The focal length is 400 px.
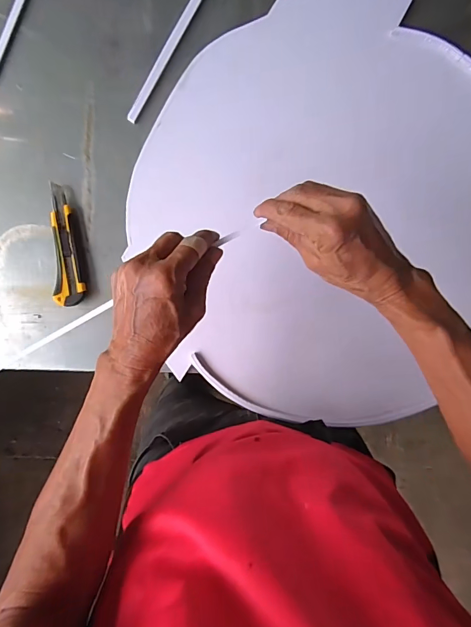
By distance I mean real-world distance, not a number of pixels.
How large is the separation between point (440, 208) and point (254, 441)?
17.76 inches

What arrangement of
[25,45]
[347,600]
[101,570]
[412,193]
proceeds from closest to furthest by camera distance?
[347,600] → [101,570] → [25,45] → [412,193]

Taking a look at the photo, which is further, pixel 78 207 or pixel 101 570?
pixel 78 207

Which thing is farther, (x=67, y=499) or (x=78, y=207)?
(x=78, y=207)

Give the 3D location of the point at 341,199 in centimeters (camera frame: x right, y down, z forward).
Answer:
(8.5, -9.3, 32.0)

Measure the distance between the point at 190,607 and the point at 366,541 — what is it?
0.397 ft

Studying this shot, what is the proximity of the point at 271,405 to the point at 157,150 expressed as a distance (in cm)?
39.4

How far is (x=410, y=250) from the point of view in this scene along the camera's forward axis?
642 millimetres

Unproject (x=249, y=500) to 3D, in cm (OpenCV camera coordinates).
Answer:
(1.0, 15.0, 32.5)

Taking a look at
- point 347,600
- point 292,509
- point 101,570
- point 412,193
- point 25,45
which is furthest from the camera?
point 412,193

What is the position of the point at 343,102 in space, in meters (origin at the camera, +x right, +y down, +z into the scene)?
(0.158, -0.312, 0.581)

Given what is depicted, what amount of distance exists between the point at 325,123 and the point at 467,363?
1.402ft

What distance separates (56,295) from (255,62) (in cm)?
42.7

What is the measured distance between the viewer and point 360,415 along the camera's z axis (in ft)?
1.850

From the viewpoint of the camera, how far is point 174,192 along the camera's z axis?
0.577 m

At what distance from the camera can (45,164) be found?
0.532 meters

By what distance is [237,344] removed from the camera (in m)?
0.559

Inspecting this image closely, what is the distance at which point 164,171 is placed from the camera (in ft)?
1.820

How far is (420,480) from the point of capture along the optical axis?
4.332 feet

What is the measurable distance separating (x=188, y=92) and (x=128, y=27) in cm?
11.8

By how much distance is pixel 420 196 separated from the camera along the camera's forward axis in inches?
24.02

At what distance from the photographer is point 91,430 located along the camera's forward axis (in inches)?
13.26

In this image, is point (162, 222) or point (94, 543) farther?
point (162, 222)
